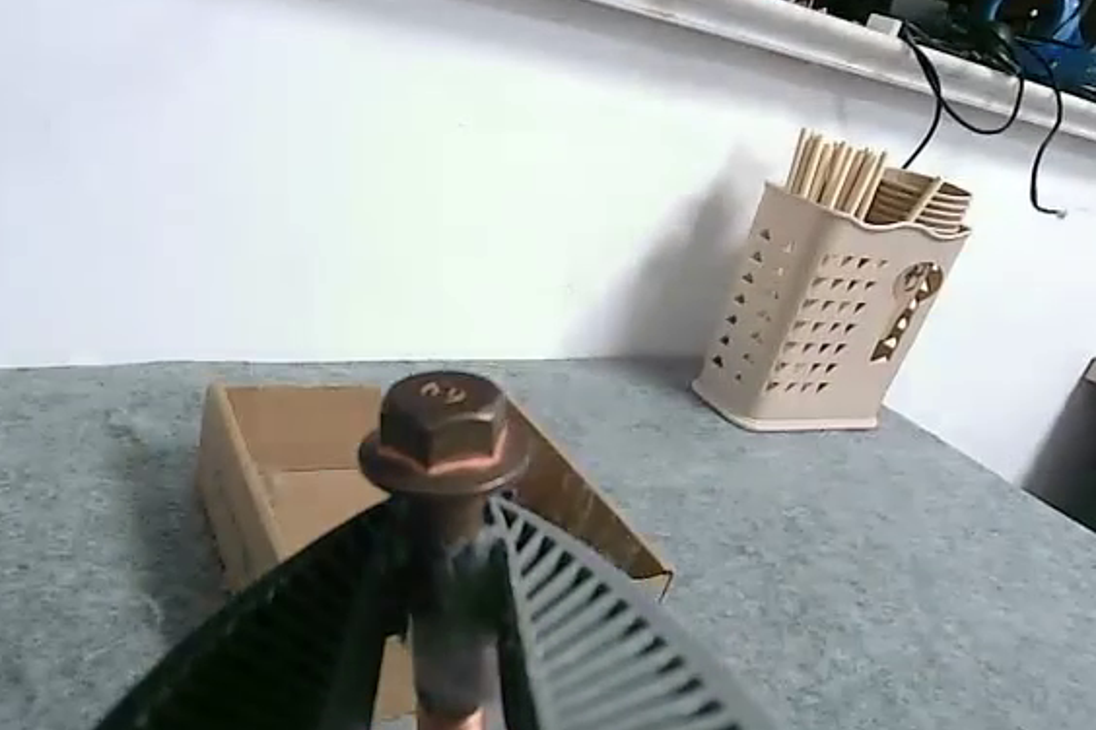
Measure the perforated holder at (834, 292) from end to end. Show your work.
True size: about 15.4 cm
Edge pixels: (787, 430), (863, 222)
Size in pixels = sqrt((863 - 787)^2 + (430 - 222)^2) = 221 px
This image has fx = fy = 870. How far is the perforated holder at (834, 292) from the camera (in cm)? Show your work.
Distance from the camera = focal length * true size / size in pixels = 870 * 15.4 / 221 = 60.6 cm
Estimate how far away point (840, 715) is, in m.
0.370
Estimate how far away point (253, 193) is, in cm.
47.8
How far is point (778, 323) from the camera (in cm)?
58.2
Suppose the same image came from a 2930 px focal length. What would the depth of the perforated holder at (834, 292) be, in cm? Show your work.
Distance from the camera = focal length * true size / size in pixels = 2930 * 15.4 / 221 = 204.2 cm
